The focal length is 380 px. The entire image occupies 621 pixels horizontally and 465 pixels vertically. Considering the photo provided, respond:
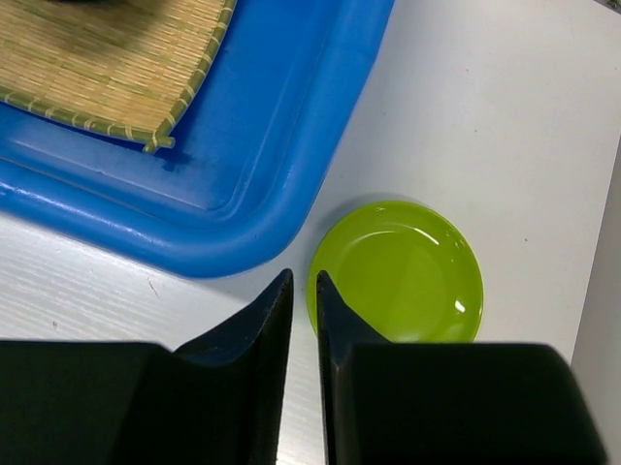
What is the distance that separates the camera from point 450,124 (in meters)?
0.36

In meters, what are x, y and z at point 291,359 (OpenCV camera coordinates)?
(-0.022, 0.103, 0.302)

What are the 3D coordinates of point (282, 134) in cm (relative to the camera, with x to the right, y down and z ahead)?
(-3.0, -7.9, 31.6)

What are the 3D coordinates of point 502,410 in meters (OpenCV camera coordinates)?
(0.015, 0.015, 0.030)

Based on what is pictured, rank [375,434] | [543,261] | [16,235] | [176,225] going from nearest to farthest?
[375,434] < [176,225] < [16,235] < [543,261]

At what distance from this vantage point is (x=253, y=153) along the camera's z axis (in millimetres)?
317

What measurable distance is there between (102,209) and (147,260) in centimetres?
2.8

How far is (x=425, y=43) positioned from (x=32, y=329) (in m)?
0.41

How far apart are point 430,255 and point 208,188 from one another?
0.20 m

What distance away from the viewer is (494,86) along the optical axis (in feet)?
1.23

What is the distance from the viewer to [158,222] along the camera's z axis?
0.17 meters

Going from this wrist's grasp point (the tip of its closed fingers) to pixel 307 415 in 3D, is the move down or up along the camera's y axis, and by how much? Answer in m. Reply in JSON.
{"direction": "down", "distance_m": 0.127}

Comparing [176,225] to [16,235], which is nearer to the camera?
[176,225]

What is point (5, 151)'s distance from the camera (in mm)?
284

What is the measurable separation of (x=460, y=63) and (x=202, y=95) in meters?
0.25

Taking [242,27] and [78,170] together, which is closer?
[78,170]

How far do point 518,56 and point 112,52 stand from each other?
382 mm

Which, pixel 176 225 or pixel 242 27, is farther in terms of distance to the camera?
pixel 242 27

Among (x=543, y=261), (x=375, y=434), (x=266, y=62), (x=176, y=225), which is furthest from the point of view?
(x=543, y=261)

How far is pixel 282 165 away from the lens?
0.18 meters

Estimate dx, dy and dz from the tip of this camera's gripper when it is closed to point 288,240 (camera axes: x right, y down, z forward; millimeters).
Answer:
(-8, -14, 25)

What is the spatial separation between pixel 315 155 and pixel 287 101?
0.17 m

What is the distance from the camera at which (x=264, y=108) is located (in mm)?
323

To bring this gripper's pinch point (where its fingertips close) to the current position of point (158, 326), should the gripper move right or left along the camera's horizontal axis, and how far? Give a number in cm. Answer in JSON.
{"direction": "left", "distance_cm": 11.6}

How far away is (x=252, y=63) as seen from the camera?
1.072 ft

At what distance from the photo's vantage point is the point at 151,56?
1.000ft

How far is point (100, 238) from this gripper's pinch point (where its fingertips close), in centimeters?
8.8
